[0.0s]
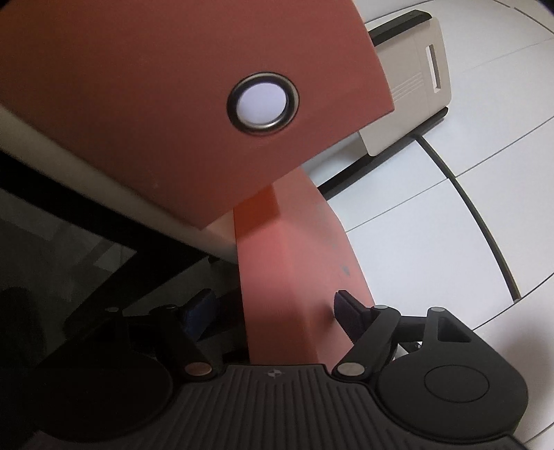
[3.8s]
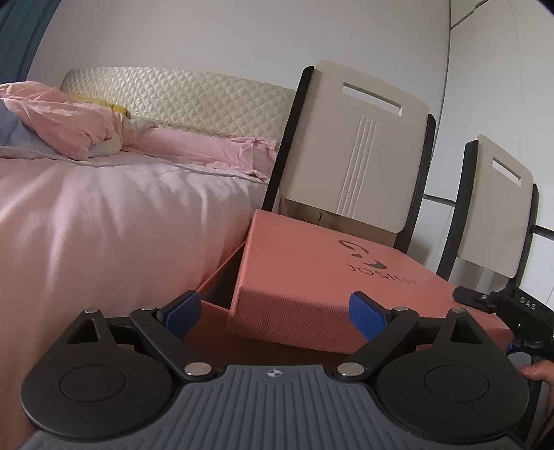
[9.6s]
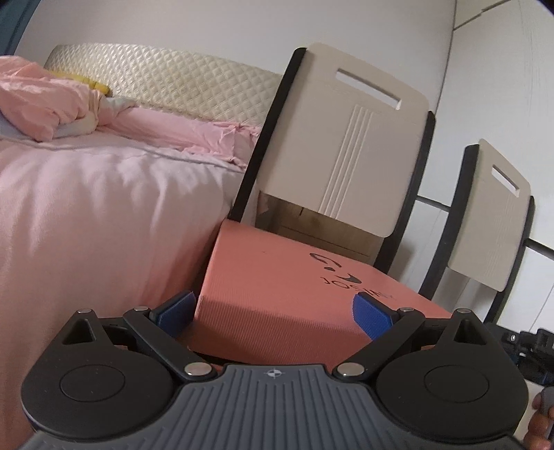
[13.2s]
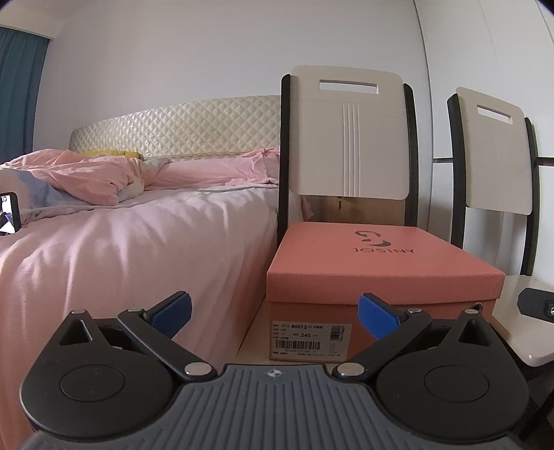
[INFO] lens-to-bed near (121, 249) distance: 0.196 meters
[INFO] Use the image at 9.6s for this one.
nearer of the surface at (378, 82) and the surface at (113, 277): the surface at (113, 277)
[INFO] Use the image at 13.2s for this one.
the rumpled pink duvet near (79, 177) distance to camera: 0.499 meters
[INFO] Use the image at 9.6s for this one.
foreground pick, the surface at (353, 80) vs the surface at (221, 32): the surface at (353, 80)
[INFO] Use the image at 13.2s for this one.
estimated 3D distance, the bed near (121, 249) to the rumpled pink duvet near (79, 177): 0.488 meters
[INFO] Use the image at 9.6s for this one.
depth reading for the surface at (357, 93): 0.439 meters
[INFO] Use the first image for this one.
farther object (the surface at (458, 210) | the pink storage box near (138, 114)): the surface at (458, 210)
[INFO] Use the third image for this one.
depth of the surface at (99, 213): 0.161 meters
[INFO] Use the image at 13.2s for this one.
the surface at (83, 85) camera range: 1.508 meters
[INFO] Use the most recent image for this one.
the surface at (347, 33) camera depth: 1.207 meters
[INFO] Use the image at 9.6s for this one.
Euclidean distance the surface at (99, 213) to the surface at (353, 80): 0.502 meters
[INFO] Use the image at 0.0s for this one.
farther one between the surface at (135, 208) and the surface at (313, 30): the surface at (135, 208)
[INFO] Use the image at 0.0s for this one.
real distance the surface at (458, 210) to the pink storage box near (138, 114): 0.651 meters
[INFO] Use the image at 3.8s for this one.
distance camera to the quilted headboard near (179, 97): 1.209 meters
